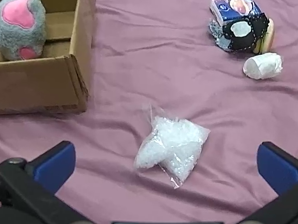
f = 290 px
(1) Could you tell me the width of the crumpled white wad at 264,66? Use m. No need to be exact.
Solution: Somewhere near 0.03 m.
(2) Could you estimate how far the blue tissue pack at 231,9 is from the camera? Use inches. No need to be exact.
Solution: Estimated at 18 in.
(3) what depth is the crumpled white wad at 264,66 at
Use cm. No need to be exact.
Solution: The depth is 35 cm.
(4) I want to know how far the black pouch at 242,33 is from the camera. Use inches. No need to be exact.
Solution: The camera is 15 in from the black pouch at 242,33.
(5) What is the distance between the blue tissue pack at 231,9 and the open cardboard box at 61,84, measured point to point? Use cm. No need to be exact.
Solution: The distance is about 29 cm.
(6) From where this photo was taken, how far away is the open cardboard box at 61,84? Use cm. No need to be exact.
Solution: Estimated at 28 cm.
